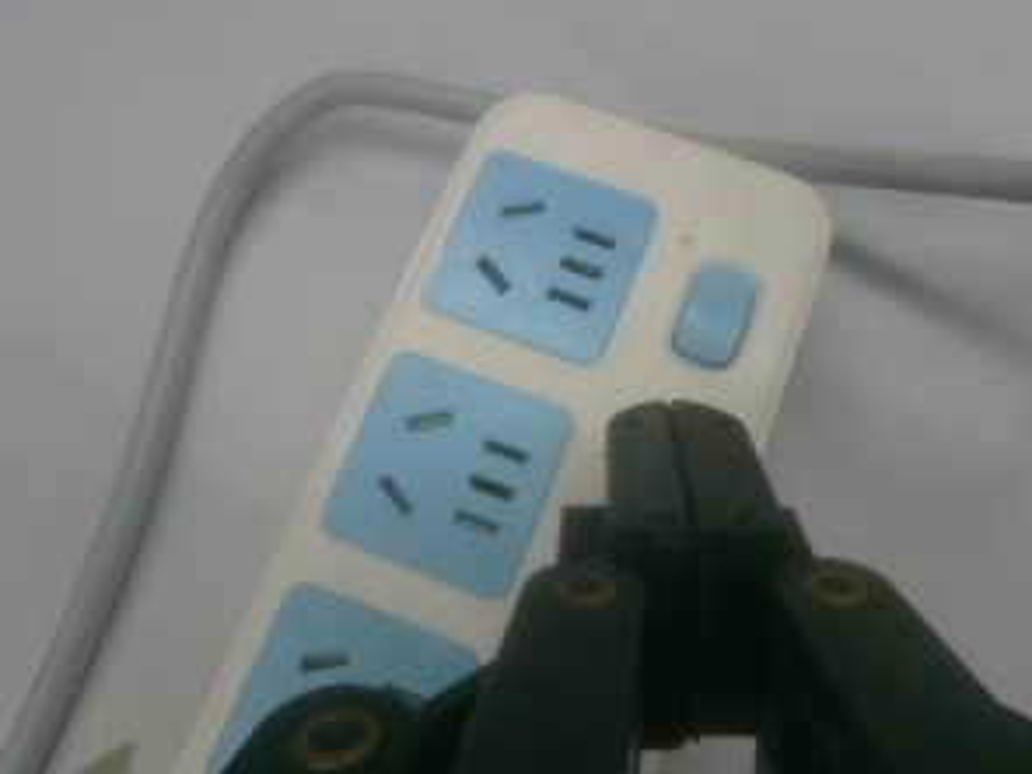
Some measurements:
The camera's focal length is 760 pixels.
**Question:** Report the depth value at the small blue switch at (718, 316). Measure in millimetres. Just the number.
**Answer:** 134

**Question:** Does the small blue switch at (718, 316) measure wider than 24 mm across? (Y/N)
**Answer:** N.

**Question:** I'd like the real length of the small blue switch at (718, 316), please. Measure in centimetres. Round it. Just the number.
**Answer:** 2

